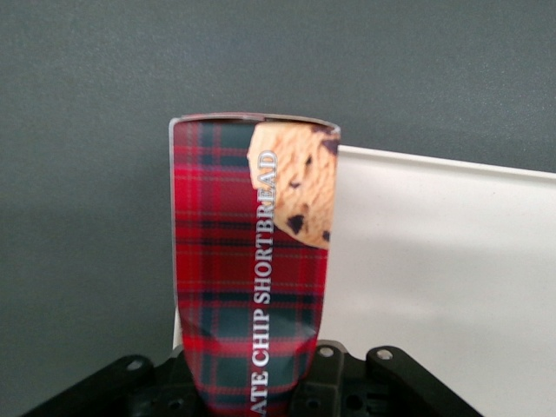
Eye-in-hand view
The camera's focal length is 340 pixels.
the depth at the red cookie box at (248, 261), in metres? 0.081 metres
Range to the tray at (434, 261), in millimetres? 215 millimetres
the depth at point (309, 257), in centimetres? 8.2 centimetres
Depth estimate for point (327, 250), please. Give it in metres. 0.083 metres
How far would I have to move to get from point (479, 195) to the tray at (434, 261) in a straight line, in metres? 0.049 metres
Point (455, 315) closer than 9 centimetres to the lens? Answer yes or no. no
